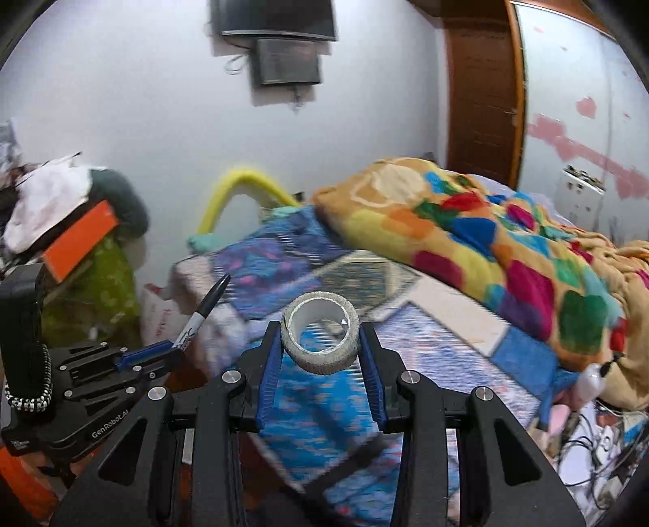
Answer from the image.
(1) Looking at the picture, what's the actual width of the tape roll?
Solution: Something like 3.5 centimeters.
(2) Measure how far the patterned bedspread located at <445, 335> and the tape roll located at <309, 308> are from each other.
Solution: Somewhere around 35.9 centimeters.
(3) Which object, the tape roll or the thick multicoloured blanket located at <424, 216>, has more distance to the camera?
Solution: The thick multicoloured blanket is the more distant one.
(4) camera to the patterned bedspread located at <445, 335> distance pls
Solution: 38.1 centimeters or so.
